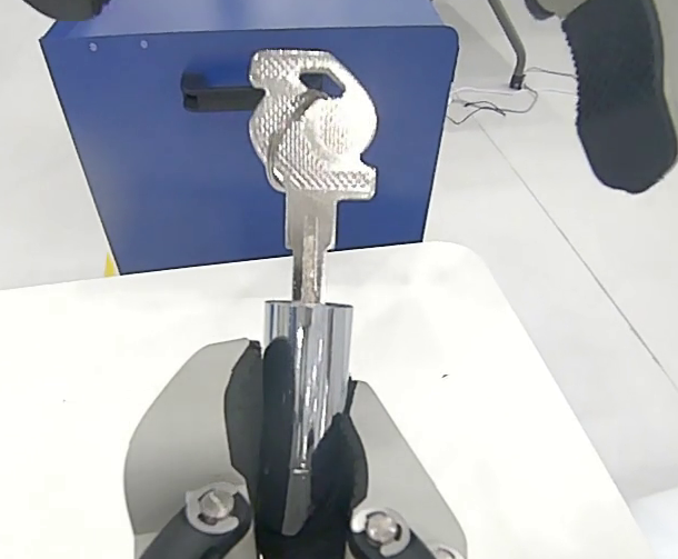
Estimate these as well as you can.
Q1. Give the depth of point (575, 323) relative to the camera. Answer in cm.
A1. Close to 150.9cm.

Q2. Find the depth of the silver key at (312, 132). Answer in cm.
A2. About 12.0cm from the camera.

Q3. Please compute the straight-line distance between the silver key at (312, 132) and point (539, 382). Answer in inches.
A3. About 17.9in, straight-line.

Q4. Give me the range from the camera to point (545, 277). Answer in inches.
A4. Maybe 65.2in.

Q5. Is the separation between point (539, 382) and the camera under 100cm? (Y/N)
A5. Y

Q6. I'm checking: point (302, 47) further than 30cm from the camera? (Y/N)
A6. Y

